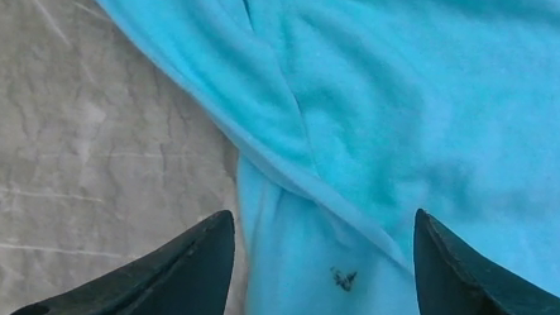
left or right from the jaws to the turquoise cloth at x=484, y=44: right
remaining stroke from the gripper tips to the turquoise cloth at x=484, y=44: 3.4 inches
